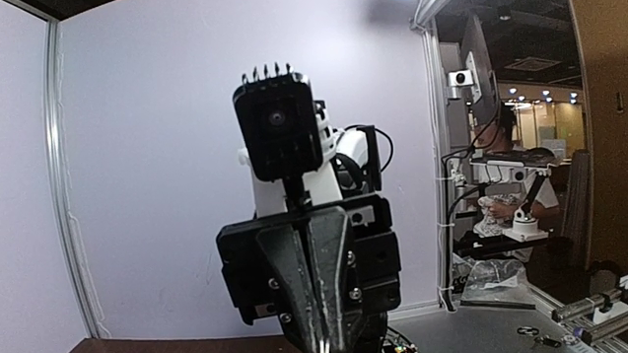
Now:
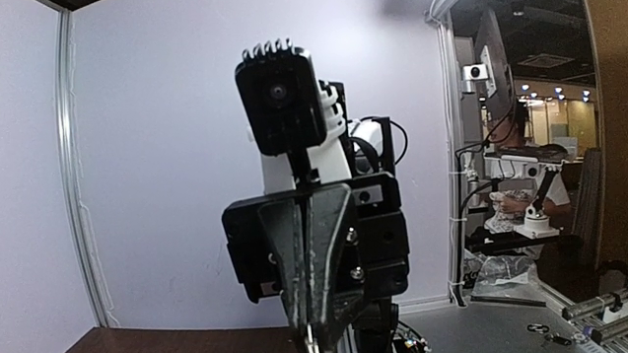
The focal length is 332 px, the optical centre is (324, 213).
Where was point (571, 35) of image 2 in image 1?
[557, 38]
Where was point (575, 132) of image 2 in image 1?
[563, 134]
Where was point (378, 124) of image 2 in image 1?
[362, 133]
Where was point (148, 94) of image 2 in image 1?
[135, 104]
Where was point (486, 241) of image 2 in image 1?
[475, 245]
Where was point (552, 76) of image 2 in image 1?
[539, 79]
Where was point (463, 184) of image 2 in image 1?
[450, 190]
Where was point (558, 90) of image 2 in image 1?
[545, 93]
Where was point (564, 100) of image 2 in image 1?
[551, 102]
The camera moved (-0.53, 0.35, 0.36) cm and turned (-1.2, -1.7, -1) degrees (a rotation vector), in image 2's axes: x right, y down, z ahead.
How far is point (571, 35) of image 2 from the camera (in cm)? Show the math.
Match in image 1: (557, 38)
Lens distortion: too large to triangulate
Depth: about 304.5 cm
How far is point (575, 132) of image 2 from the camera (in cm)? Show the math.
Match in image 1: (563, 134)
Lens distortion: too large to triangulate
Depth: about 371.6 cm
